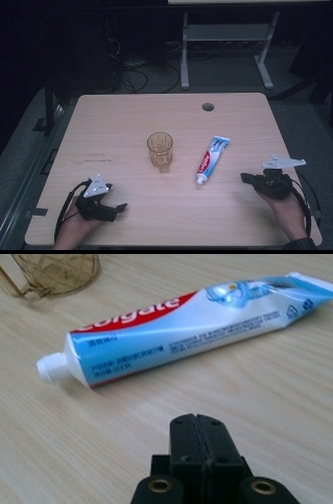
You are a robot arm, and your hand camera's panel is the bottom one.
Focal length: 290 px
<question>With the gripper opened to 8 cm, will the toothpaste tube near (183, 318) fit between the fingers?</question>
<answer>Yep</answer>
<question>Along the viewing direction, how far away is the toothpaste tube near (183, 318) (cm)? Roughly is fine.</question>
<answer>19 cm</answer>
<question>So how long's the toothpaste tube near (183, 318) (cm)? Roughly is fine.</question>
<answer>20 cm</answer>
